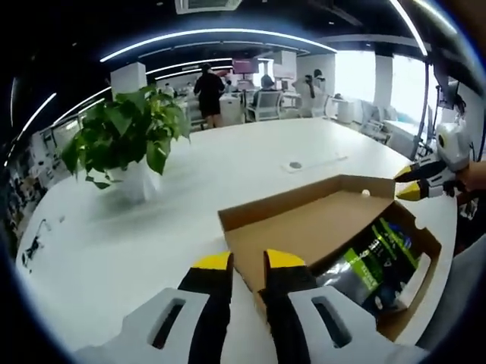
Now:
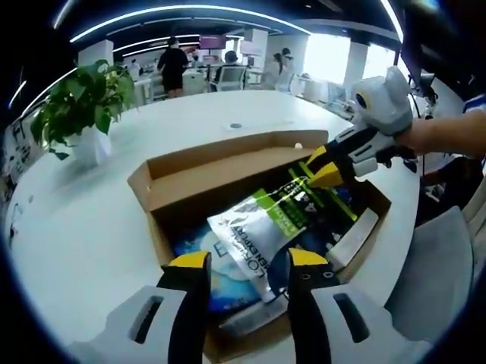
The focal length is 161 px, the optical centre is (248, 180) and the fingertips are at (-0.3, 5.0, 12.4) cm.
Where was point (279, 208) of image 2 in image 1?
[365, 266]
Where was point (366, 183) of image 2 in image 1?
[424, 230]
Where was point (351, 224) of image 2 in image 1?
[413, 271]
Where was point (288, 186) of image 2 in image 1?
[373, 244]
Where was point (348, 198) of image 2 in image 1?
[409, 244]
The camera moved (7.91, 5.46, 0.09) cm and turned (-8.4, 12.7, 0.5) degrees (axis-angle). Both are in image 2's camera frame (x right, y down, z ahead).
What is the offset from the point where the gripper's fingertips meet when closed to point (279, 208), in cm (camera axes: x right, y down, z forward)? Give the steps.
In image 1: (365, 266)
Lens distortion: too large to triangulate
Depth: about 19.1 cm
Right of the camera = (x - centre x) * depth / focal length = (279 - 248) * 19.1 / 161 = 3.7 cm
Down from the camera = (y - centre y) * depth / focal length = (208 - 180) * 19.1 / 161 = 3.3 cm
Offset = (right, down, depth) - fingertips = (3.7, 3.3, 19.1) - (-0.3, 5.0, 12.4) = (4.0, -1.7, 6.7) cm
Between the fingers? no
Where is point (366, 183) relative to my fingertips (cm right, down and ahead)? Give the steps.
In image 1: (424, 230)
Lens distortion: too large to triangulate
Depth: about 20.8 cm
Right of the camera: about 18.9 cm
Down from the camera: about 0.4 cm
Offset = (right, down, depth) - fingertips = (18.9, 0.4, 20.8) - (-0.3, 5.0, 12.4) = (19.2, -4.6, 8.4) cm
Between the fingers? no
